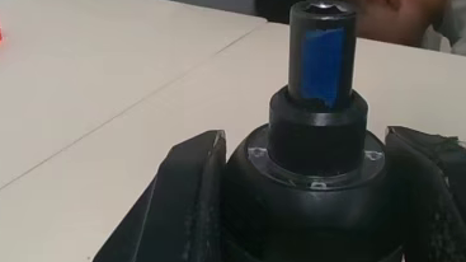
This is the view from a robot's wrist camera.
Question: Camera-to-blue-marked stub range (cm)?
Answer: 7.5 centimeters or so.

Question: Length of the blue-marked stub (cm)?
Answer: Roughly 1.1 centimeters at its longest.

